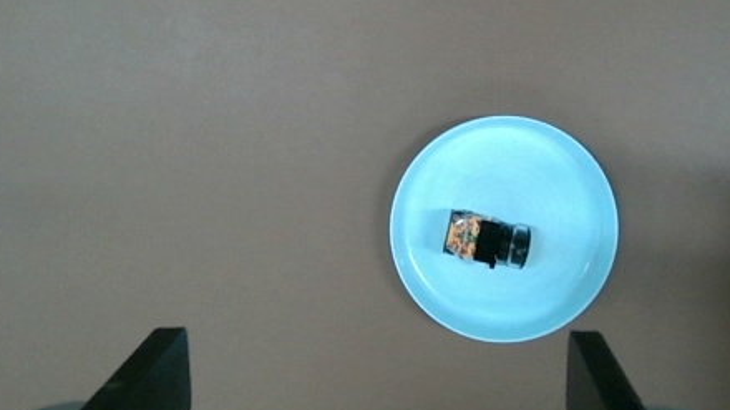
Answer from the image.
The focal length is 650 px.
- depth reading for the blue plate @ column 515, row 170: 538 millimeters
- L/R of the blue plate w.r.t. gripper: Right
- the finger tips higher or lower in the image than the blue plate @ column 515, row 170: Lower
